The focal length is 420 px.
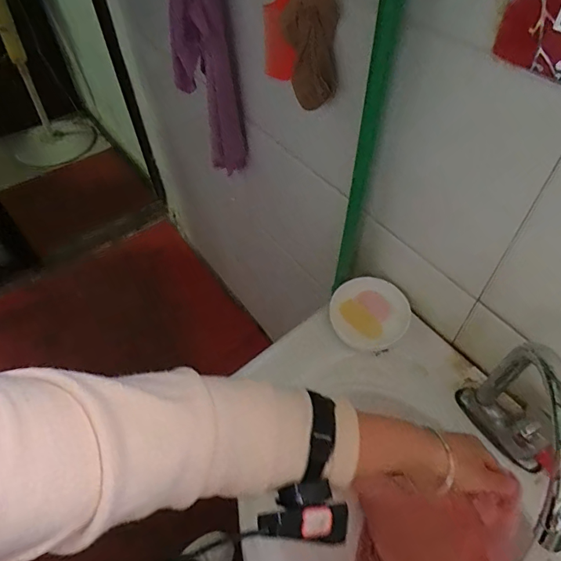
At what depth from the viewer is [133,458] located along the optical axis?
26.3 cm

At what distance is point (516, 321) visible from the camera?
1.864ft

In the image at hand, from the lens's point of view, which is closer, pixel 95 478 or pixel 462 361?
pixel 95 478

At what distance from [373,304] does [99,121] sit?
224.6 centimetres

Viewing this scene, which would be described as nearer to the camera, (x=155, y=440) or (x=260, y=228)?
(x=155, y=440)

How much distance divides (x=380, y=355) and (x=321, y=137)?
0.60m

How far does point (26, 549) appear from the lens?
9.27 inches

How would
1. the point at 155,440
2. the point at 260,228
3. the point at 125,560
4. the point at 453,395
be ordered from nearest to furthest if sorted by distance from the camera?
the point at 155,440, the point at 453,395, the point at 125,560, the point at 260,228

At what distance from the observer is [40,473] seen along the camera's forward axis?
21.8 centimetres

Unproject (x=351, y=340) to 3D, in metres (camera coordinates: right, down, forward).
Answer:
(0.114, 0.093, 0.678)

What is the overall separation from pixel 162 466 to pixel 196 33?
73.9cm

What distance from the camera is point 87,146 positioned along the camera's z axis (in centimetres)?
239.0

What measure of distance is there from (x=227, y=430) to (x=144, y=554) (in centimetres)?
86.6

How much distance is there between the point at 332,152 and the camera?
1070 mm

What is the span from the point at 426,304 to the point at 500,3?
1.471ft

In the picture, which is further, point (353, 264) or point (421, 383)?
point (353, 264)

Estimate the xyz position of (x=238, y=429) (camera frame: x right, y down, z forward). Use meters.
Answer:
(-0.031, 0.112, 0.336)

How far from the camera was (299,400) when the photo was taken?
0.36 m

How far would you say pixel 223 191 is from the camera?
68.61 inches

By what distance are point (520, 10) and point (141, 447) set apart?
44.1 centimetres

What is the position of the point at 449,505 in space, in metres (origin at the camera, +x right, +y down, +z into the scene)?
(0.212, 0.277, 0.546)

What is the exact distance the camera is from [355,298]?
2.326 ft

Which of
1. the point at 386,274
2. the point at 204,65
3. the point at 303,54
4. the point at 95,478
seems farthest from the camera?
the point at 204,65
